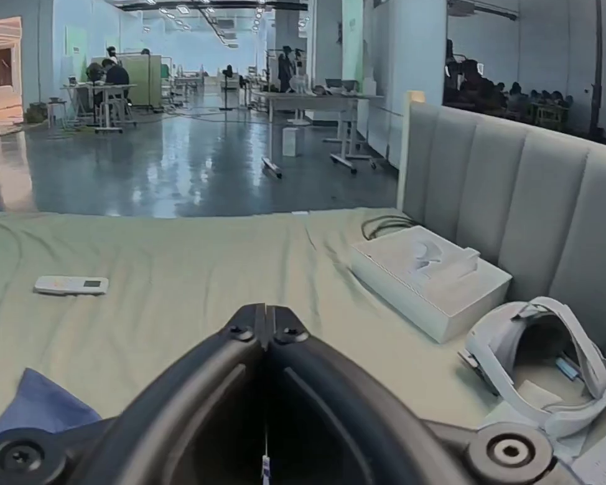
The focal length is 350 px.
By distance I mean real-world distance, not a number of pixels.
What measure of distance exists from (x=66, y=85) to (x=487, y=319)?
7164 millimetres

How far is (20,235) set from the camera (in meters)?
0.786

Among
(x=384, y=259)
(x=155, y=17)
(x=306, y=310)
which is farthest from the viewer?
(x=155, y=17)

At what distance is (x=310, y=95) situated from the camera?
3080mm

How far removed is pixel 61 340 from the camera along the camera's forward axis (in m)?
0.507

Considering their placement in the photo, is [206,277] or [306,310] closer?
[306,310]

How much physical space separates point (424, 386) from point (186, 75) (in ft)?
22.086

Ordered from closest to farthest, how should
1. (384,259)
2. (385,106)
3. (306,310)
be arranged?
(306,310), (384,259), (385,106)

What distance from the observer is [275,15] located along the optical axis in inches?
225.84

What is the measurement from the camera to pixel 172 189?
2754 mm

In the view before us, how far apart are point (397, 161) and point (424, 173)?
257.8 centimetres

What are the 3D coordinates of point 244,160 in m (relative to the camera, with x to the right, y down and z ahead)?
(-0.610, -0.849, 3.619)

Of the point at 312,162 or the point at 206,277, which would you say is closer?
the point at 206,277

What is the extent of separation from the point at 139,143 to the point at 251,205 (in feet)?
8.521

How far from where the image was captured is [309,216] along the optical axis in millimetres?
1099

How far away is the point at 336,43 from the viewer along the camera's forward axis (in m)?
5.214

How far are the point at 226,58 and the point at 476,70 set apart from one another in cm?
460.9

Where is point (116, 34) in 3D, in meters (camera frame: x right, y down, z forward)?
(-3.764, -4.067, 5.586)

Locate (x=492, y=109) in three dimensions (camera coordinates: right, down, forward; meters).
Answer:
(2.374, -1.483, 3.773)

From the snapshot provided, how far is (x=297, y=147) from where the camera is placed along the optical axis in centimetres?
428.5

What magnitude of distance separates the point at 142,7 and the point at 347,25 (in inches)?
173.00

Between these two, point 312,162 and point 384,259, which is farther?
point 312,162

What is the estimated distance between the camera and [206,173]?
10.459ft
